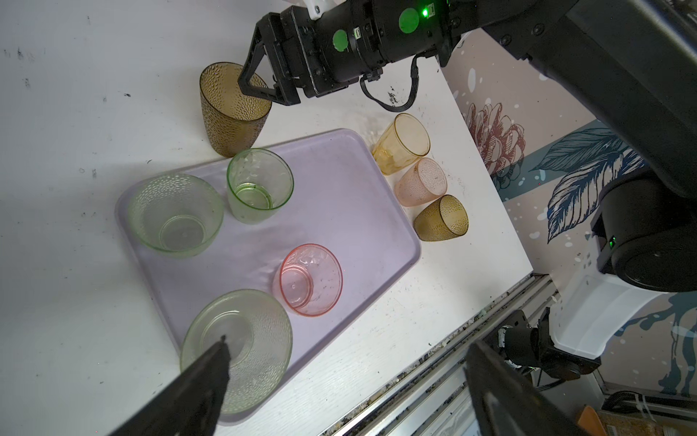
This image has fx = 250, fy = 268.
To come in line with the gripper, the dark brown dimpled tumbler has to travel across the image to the right.
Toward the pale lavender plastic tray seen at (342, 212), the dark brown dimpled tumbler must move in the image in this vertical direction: down.
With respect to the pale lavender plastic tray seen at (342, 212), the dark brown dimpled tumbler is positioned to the left in the frame.
